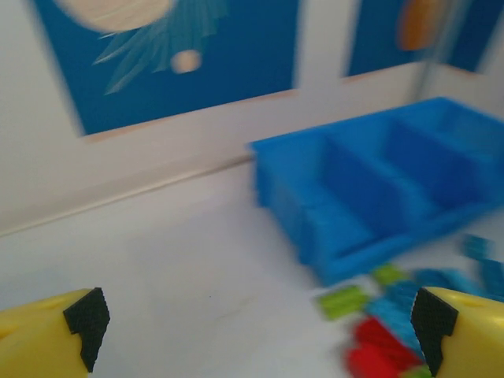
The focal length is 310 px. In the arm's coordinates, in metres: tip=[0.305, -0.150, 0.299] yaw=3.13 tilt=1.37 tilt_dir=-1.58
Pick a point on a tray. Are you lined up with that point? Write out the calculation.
Tray: pixel (370, 181)
Going straight down, the gripper lands: below the picture
Gap right in the picture ~ 0.175 m
Gap up in the picture ~ 0.331 m
Picture right, in the arm's axes = (cos(yaw), sin(yaw)) = (cos(3.13), sin(3.13)) = (-1.000, 0.012)
Picture up, in the arm's axes = (-sin(yaw), cos(yaw)) = (-0.012, -1.000)
Move = gap right * picture right + gap up * picture up = 0.175 * (-1.000, 0.012) + 0.331 * (-0.012, -1.000) = (-0.179, -0.329) m
Goal = tip + move = (0.305, -0.150) + (-0.179, -0.329) = (0.126, -0.479) m
Length of the move = sqrt((-0.179)**2 + (-0.329)**2) = 0.375 m
Lined up (within 0.02 m)? 0.375 >= 0.02, so no
